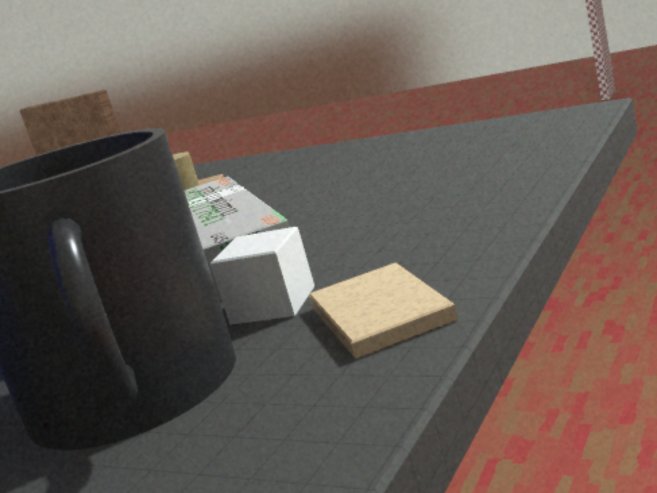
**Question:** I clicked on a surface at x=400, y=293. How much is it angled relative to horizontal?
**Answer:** 0 deg

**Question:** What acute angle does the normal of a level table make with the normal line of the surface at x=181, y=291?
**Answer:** 90 deg

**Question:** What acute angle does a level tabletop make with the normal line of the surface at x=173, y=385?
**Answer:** 1 deg

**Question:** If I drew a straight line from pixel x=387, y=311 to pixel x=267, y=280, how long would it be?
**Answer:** 0.06m

